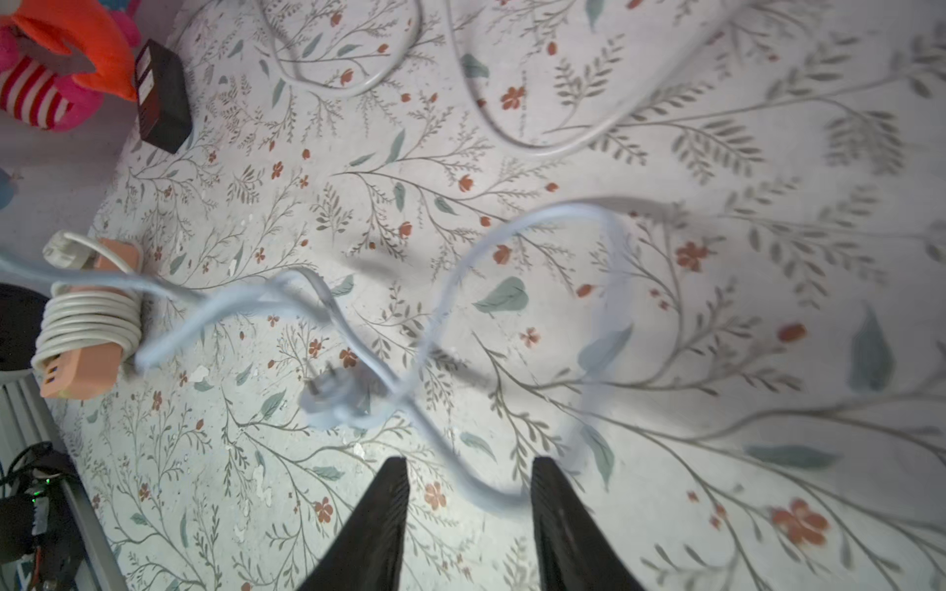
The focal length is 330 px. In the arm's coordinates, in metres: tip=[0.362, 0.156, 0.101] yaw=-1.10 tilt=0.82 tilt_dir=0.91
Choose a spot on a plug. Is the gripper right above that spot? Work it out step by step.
Plug: pixel (333, 397)
Where the gripper would land: (542, 435)
Gap right in the picture: about -0.136 m
Gap up in the picture: about 0.015 m
Picture right, in the arm's axes = (cos(yaw), sin(yaw)) = (cos(-1.10), sin(-1.10)) = (0.454, -0.891)
Picture up, in the arm's axes = (-sin(yaw), cos(yaw)) = (0.891, 0.454)
Move = gap right * picture right + gap up * picture up = -0.136 * (0.454, -0.891) + 0.015 * (0.891, 0.454) = (-0.048, 0.128) m
New position = tip + move = (0.362, 0.156) + (-0.048, 0.128) = (0.314, 0.284) m
Length of the move = sqrt((-0.048)^2 + 0.128^2) = 0.137 m
Lined up (within 0.02 m)? 0.137 >= 0.02, so no
